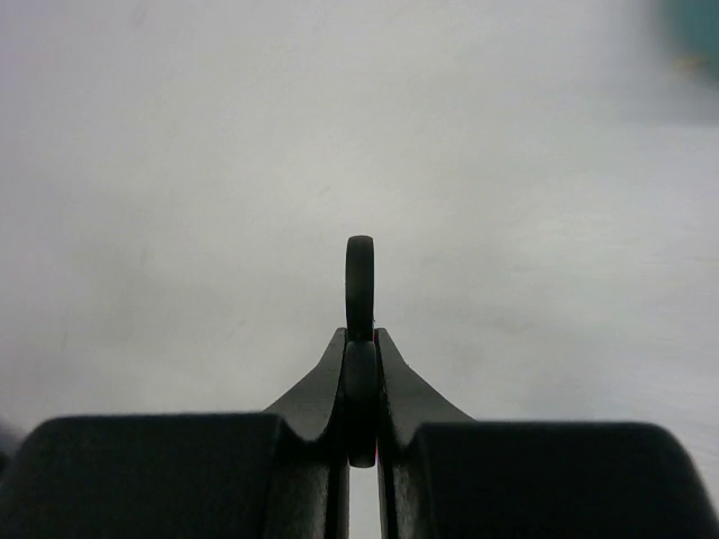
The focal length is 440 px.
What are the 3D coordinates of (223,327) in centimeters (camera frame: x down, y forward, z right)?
(4.4, 37.7, -12.4)

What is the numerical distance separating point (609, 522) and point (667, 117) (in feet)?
0.969

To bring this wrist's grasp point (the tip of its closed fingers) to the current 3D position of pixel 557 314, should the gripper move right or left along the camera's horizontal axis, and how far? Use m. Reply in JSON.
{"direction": "right", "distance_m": 0.120}

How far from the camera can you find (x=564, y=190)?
0.275 metres

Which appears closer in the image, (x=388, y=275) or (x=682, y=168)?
(x=682, y=168)

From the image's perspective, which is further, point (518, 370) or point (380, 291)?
point (380, 291)

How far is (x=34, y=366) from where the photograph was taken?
1.567ft

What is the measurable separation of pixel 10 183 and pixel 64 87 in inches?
5.21

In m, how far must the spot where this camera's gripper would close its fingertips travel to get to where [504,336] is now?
0.167

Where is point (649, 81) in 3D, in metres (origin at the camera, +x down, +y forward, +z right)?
(-0.115, 0.257, 0.166)

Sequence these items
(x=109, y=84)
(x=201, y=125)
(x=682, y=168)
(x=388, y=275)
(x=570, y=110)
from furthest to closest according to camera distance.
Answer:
(x=109, y=84), (x=201, y=125), (x=388, y=275), (x=570, y=110), (x=682, y=168)

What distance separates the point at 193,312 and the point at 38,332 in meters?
0.223

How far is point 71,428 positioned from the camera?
3.4 centimetres

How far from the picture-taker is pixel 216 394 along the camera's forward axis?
14.93 inches

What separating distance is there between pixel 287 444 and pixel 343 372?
62 millimetres

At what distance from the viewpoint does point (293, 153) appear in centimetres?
35.1

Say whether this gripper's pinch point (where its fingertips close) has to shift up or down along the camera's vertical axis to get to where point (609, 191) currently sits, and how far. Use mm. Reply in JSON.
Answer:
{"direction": "up", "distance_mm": 69}

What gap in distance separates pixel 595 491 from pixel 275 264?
1.113ft

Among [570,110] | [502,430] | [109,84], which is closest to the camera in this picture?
[502,430]

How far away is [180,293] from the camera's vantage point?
0.395 m

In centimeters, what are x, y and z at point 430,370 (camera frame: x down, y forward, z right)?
(6.5, 30.7, 4.3)

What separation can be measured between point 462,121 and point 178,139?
256 mm

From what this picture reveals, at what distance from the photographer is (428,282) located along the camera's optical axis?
0.308 m

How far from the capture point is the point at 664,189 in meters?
0.254

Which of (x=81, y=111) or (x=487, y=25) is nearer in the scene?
(x=487, y=25)

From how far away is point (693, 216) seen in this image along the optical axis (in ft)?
0.815

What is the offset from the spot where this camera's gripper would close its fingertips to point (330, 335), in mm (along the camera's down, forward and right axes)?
(27, 188, -27)
